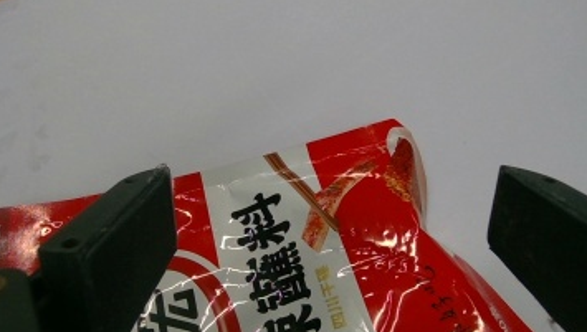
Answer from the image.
[request] How far is the surface at <498, 121> from me, looking through this camera?
a. 134 mm
b. 82 mm
c. 217 mm
d. 51 mm
[reply] c
[request] Work out how far the surface at <478, 232> is from the camera's viewpoint.
a. 181 mm
b. 331 mm
[reply] a
[request] Not the pixel distance, the real one: how far is the surface at <498, 121> from the surface at <473, 212>?
a. 114 mm
b. 67 mm
[reply] b
[request] Work out how far the surface at <554, 42> is from the surface at <192, 124>.
a. 257 mm
b. 117 mm
c. 24 mm
d. 54 mm
[reply] a
[request] i need the depth for the surface at <518, 177>
a. 84 mm
b. 304 mm
c. 159 mm
d. 44 mm
[reply] a
[request] From this vantage point, how far off is the surface at <192, 124>?
a. 115 mm
b. 223 mm
[reply] b
[request] Guess how far the surface at <473, 212> is from the lens.
a. 187 mm
b. 100 mm
[reply] a
